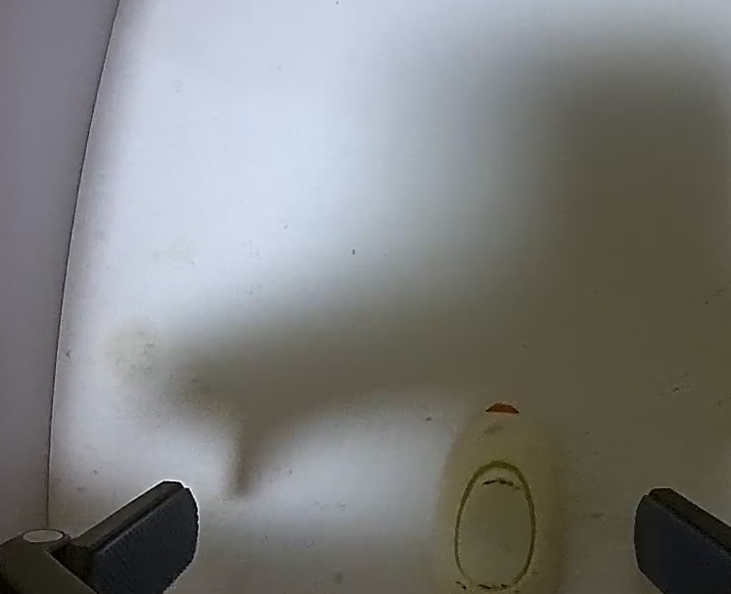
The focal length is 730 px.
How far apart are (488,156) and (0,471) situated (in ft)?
0.48

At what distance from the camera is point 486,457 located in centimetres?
15.0

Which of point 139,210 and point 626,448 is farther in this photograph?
point 139,210

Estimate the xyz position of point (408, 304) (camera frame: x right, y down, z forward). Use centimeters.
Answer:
(1.0, 0.2, 17.8)

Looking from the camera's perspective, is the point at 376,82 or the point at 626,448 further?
the point at 376,82

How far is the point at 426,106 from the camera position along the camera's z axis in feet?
0.63

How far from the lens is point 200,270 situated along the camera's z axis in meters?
0.19

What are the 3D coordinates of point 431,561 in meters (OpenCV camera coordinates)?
(0.015, 0.061, 0.162)

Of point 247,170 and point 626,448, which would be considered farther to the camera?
point 247,170

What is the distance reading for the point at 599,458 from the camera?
0.532 feet

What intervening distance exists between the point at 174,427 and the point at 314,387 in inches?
1.49

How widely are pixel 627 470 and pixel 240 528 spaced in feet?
0.31

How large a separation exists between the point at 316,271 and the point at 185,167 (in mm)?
49

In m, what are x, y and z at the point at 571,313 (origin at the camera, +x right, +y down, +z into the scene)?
(0.049, 0.004, 0.172)

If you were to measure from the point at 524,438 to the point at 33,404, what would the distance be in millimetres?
123

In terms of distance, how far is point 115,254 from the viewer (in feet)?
0.63

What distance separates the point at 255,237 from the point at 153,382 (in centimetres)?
4.6

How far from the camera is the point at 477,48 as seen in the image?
19.3 centimetres

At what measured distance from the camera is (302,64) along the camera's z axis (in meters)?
0.20

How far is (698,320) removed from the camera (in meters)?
0.17

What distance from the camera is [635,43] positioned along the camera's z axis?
0.19 meters
